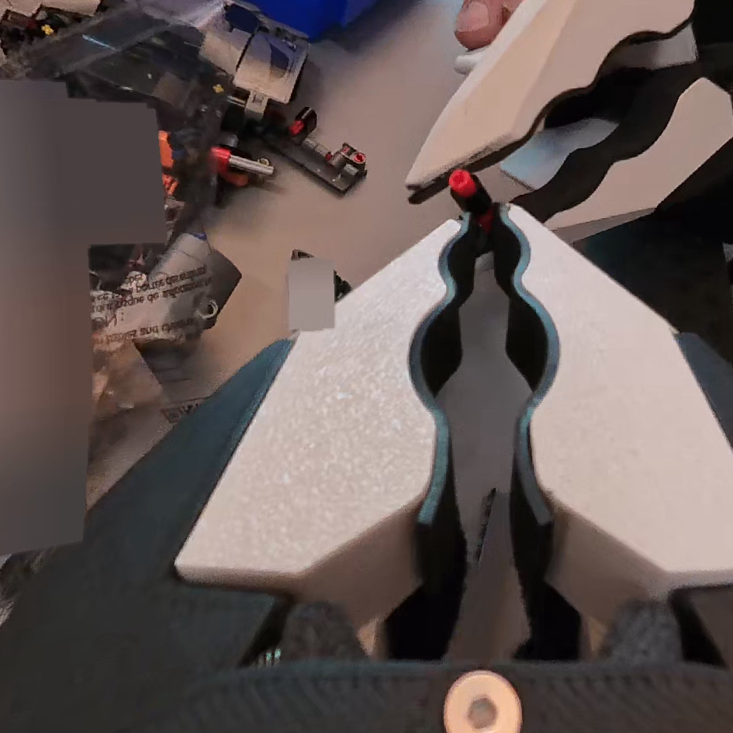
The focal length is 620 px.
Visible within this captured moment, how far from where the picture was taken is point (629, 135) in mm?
156

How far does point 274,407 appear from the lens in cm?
8.8

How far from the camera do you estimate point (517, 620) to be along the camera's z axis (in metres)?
0.243

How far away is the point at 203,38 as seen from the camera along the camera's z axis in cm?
27.5

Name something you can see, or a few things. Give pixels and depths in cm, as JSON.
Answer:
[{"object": "red pin", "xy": [462, 186], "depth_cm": 13.5}]

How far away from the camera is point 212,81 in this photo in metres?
0.272

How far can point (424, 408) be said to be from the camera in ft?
0.275

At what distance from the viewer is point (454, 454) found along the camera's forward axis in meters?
0.267

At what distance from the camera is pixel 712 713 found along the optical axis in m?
0.049

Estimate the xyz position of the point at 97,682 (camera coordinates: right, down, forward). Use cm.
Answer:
(-2.2, 2.7, 6.5)
